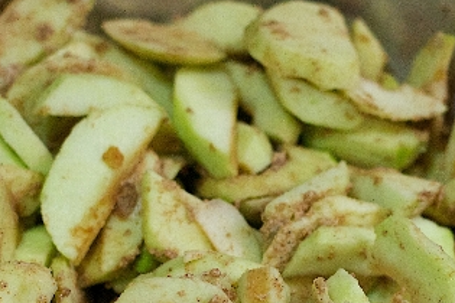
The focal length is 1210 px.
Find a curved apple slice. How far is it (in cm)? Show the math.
Position in the image: (103, 170)
Opposite edges: (54, 243), (132, 106)
Size in the image = √((132 − 54)² + (243 − 106)²) = 158 px
Actual size ≈ 6.1 cm
Distance from the camera = focal length × actual size / size in the image = 1210 × 6.1 / 158 = 46.7 cm
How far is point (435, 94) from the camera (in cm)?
52.4
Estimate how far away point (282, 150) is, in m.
0.51
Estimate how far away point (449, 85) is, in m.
0.54
